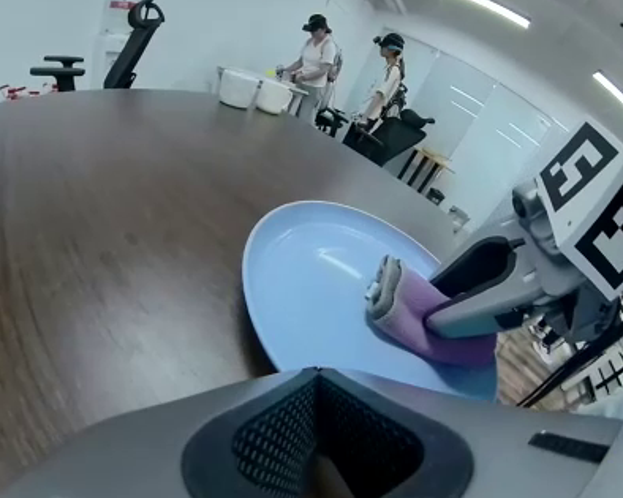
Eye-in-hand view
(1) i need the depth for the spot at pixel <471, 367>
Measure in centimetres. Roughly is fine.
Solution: 18
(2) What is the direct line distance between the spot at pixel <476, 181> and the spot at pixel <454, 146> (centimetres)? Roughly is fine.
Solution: 81
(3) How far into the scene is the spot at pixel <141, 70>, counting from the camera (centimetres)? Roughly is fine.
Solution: 170
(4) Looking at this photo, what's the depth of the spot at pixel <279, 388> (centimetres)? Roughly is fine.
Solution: 9
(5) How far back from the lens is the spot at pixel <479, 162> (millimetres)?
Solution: 3960
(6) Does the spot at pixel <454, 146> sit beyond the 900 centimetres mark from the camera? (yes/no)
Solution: no
